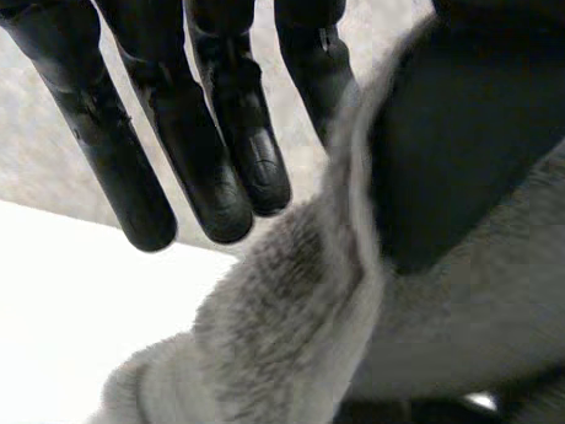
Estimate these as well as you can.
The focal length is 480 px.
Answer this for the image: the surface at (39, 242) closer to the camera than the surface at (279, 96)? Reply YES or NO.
YES
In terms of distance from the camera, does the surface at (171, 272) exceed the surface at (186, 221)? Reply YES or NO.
NO
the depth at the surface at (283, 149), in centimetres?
71 cm
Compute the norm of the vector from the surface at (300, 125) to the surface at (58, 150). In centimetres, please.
33 cm
